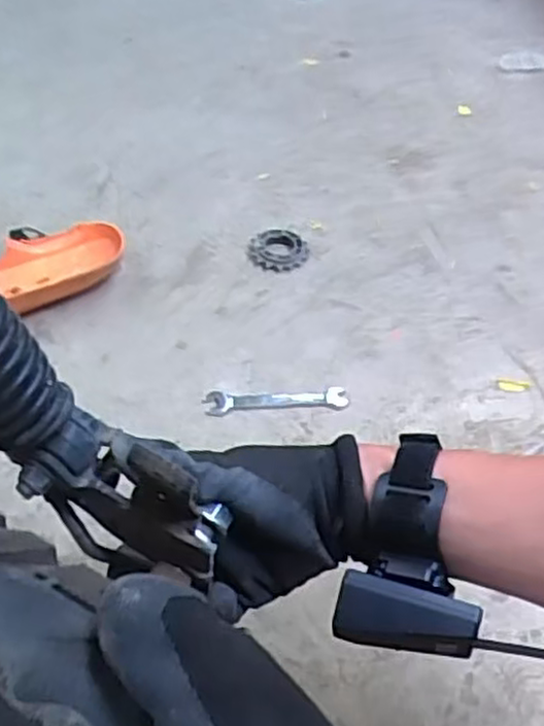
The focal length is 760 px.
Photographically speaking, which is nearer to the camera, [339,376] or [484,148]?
[339,376]

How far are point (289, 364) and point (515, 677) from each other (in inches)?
13.52

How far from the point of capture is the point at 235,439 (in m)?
0.679

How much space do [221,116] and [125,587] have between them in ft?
3.243

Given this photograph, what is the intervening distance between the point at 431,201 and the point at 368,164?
11.0 centimetres

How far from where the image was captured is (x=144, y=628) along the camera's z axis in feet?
0.516

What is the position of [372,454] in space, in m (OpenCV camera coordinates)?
(0.053, 0.048, 0.395)

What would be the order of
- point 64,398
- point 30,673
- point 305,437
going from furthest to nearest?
point 305,437
point 64,398
point 30,673

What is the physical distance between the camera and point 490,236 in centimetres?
88.9

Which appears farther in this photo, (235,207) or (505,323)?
(235,207)

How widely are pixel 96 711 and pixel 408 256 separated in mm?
751

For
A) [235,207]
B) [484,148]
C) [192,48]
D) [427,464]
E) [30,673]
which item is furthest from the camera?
[192,48]

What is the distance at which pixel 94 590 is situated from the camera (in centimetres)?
18.3

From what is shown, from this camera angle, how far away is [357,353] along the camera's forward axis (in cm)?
75.7

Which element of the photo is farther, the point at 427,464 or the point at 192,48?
the point at 192,48

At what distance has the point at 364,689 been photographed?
53.0cm

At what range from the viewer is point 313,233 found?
88.3cm

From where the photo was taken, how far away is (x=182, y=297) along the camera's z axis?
823 mm

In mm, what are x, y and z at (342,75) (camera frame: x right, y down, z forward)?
(107, -436, 1177)

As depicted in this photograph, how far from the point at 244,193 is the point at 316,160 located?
0.122m

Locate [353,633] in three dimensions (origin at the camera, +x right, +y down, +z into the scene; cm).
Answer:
(4.1, 13.6, 37.4)

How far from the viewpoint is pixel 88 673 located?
164mm

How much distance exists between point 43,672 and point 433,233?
789 mm
